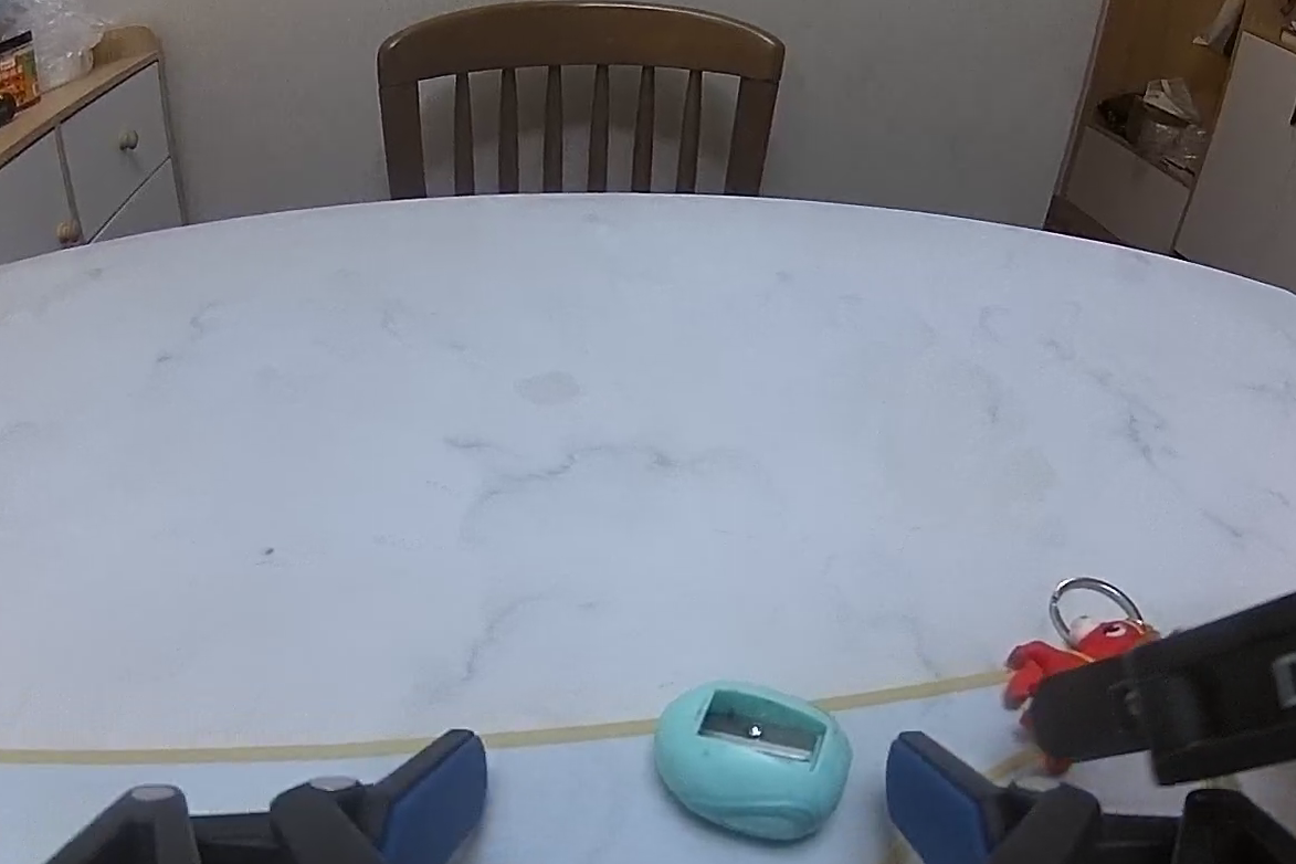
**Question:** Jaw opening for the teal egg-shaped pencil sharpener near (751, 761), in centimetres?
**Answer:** 3.9 centimetres

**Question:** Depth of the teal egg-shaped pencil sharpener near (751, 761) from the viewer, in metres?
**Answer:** 0.151 metres

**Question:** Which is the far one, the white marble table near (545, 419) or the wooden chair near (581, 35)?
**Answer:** the wooden chair

